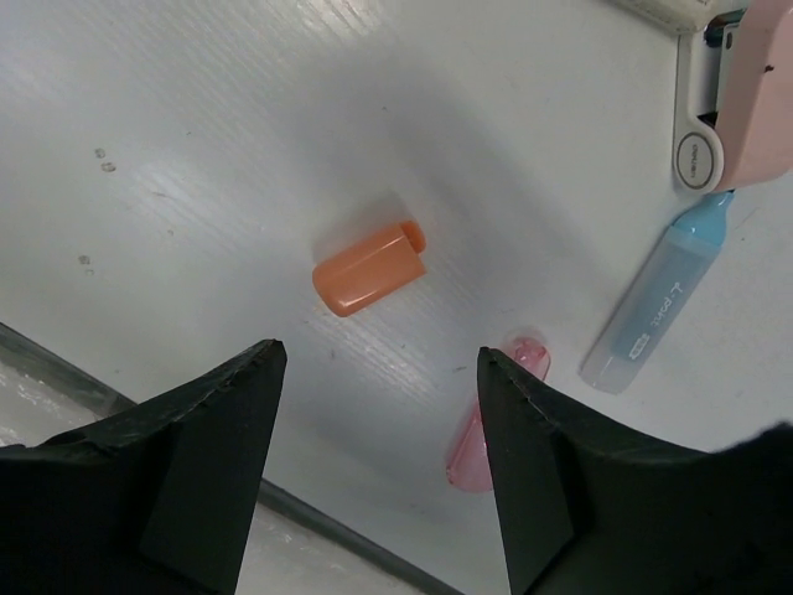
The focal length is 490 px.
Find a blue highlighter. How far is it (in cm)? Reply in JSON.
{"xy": [687, 251], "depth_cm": 19.5}
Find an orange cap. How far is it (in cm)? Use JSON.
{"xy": [381, 263], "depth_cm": 18.0}
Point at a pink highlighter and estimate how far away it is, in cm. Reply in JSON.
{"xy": [466, 470], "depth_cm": 23.5}
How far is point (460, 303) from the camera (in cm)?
20.9
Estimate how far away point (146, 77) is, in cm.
16.1
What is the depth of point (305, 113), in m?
0.171
